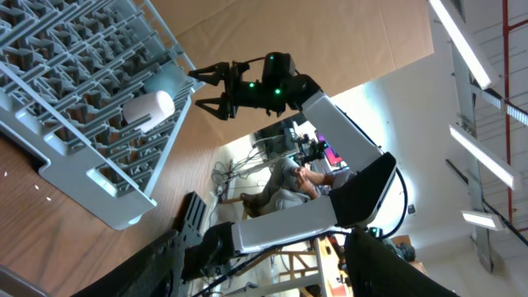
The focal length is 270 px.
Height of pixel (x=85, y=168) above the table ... 2.6 inches.
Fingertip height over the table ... 14.7 inches.
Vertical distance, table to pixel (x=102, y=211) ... 0.7 inches.
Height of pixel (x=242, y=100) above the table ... 10.0 inches.
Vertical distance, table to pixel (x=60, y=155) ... 2.2 inches.
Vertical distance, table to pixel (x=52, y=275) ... 0.0 inches.
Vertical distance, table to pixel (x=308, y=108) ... 14.8 inches.
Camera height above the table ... 16.2 inches.
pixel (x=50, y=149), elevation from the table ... 2.1 inches.
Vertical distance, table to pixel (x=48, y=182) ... 0.0 inches.
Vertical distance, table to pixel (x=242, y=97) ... 10.0 inches.
